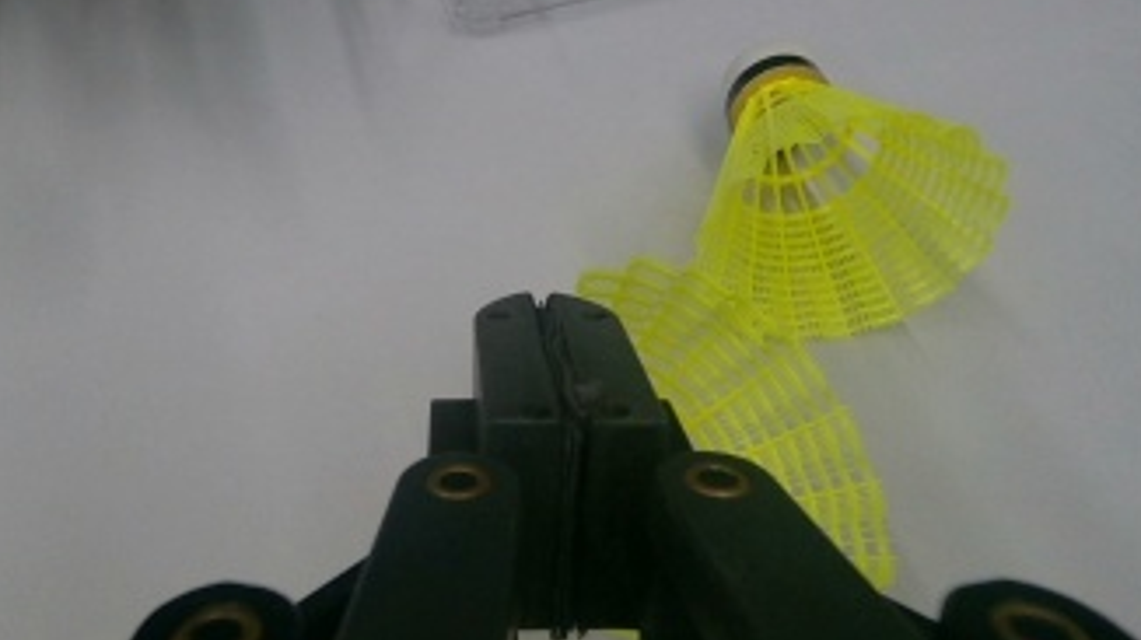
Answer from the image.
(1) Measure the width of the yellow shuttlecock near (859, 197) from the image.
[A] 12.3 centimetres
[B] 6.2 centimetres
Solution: B
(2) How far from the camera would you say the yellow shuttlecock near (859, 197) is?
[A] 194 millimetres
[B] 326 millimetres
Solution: A
